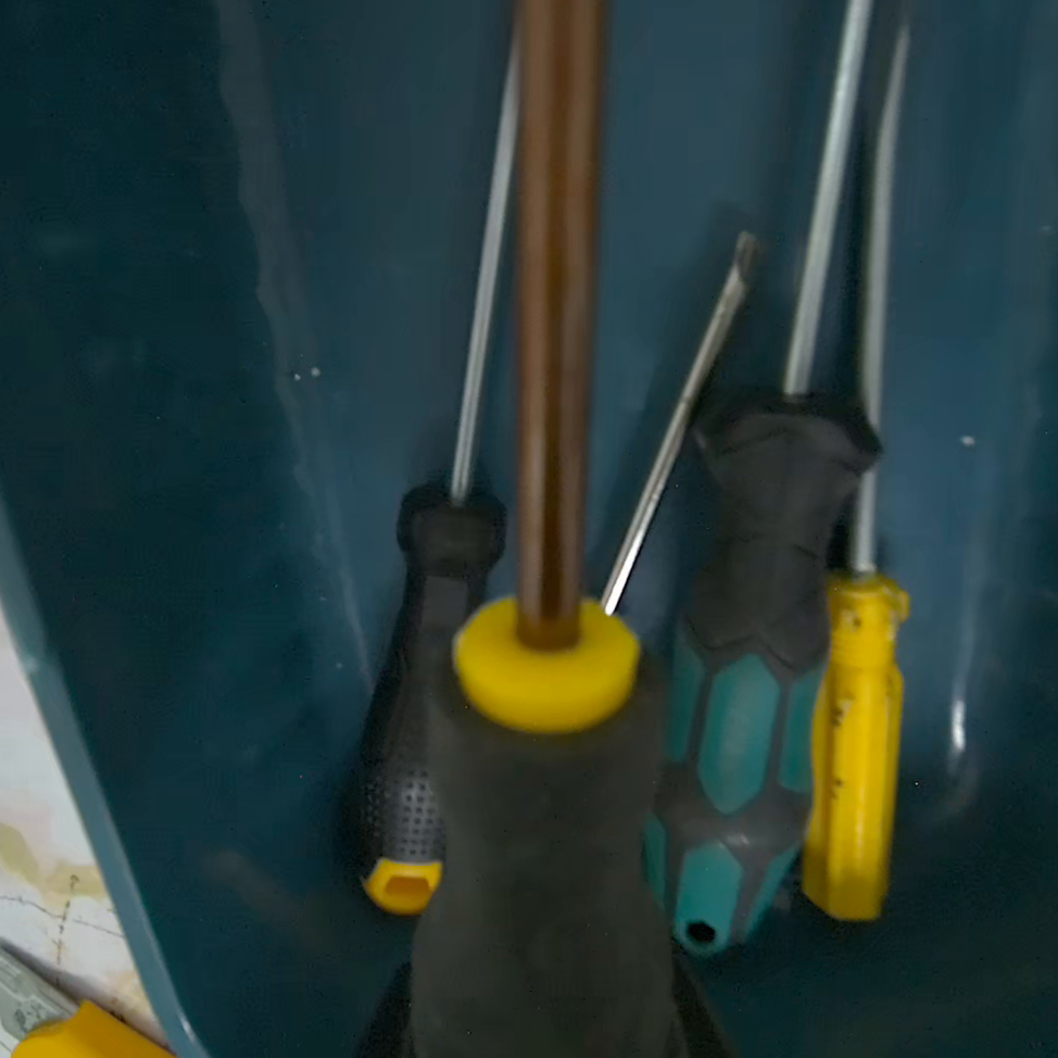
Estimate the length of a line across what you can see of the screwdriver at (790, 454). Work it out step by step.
Physical size ≈ 2.6 cm
Endpoints: (698, 437), (865, 469)
Size in pixels = sqrt((865 - 698)^2 + (469 - 437)^2) = 170 px
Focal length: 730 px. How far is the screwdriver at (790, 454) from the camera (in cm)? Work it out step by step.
Distance from the camera = focal length * physical size / size in pixels = 730 * 2.6 / 170 = 11.2 cm
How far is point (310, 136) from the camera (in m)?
0.128
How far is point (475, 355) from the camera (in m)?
0.133
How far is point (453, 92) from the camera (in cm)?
12.4
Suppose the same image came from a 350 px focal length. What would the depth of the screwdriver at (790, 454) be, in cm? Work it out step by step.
Distance from the camera = focal length * physical size / size in pixels = 350 * 2.6 / 170 = 5.4 cm
